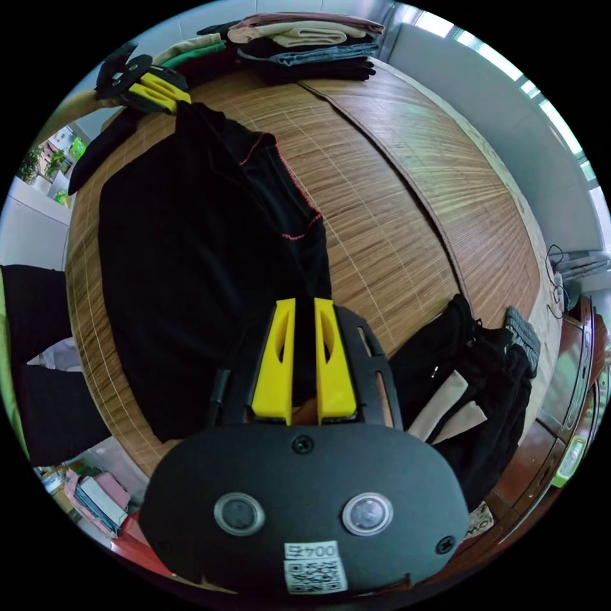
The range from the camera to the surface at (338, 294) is 0.20 m.
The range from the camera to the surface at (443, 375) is 0.18 m.
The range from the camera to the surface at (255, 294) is 0.19 m.
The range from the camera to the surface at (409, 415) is 0.17 m.
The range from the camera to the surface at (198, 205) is 0.18 m.
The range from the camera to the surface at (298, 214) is 0.19 m.
